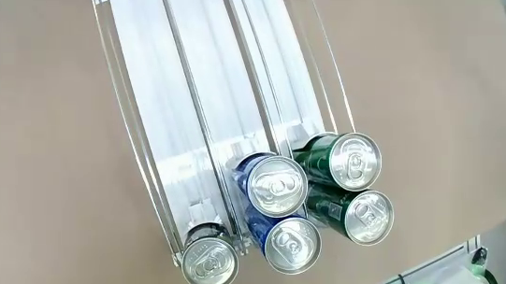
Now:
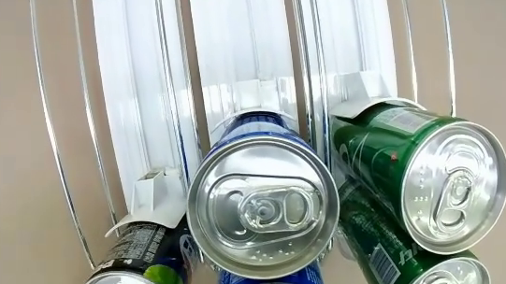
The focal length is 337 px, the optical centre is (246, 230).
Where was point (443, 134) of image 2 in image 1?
[342, 141]
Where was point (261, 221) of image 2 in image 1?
[278, 191]
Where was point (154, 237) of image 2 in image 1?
[214, 229]
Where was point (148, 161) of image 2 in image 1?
[188, 198]
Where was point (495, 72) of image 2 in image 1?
[384, 99]
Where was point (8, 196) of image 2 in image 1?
[82, 241]
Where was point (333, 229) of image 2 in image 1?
[307, 189]
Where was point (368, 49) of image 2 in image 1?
[303, 109]
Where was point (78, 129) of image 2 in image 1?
[137, 185]
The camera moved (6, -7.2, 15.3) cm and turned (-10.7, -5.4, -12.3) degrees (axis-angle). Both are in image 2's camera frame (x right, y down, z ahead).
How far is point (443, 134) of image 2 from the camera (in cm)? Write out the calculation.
In image 1: (342, 141)
Lens distortion: too large to triangulate
Estimated depth ~ 10.4 cm
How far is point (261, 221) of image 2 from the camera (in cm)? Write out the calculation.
In image 1: (278, 191)
Lens distortion: small
With the camera's turn undone = (278, 191) rotated by (10.7, 5.4, 12.3) degrees = (327, 136)
Disparity in y = 136 - 221 = -85 px
Pixels from centre = 136 - 230 = -94 px
Depth = (focal length * move down - pixels from centre * move ahead) / disparity = (337 * (-7.2) - (-94) * 15.3) / (-85) = (-2426.4 - (-1438.2)) / (-85) = -988.2 / (-85) = 11.6 cm
